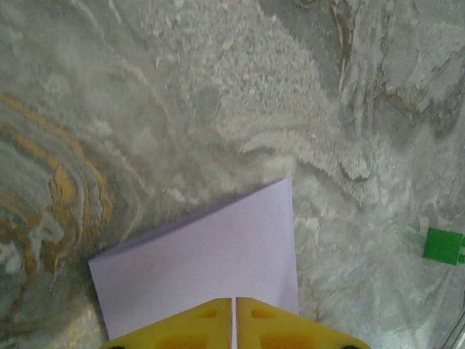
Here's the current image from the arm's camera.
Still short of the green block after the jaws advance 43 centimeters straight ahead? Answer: no
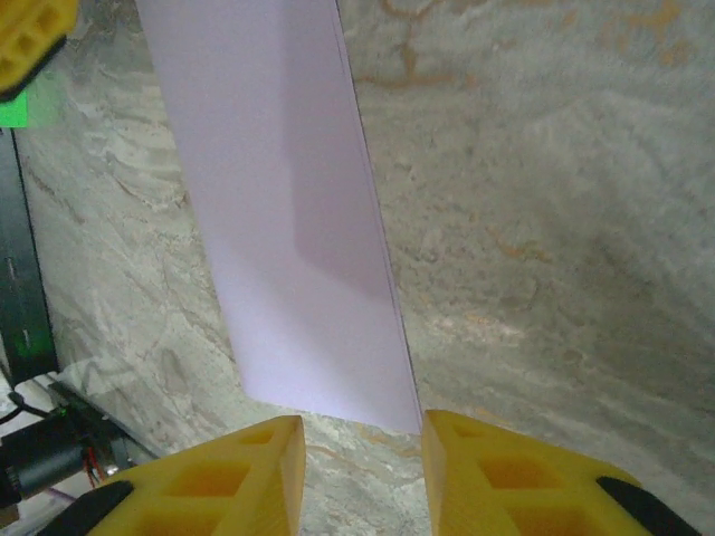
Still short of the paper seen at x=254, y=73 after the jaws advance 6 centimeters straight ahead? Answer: yes
